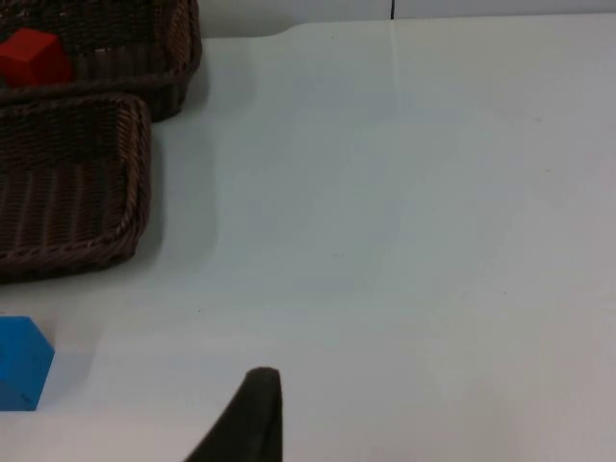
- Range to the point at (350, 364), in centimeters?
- 42.7cm
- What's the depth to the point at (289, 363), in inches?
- 16.9in
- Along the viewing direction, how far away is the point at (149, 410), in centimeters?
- 41.2cm
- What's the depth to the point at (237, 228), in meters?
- 0.517m
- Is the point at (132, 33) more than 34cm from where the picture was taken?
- yep
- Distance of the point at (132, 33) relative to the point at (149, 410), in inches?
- 18.1in
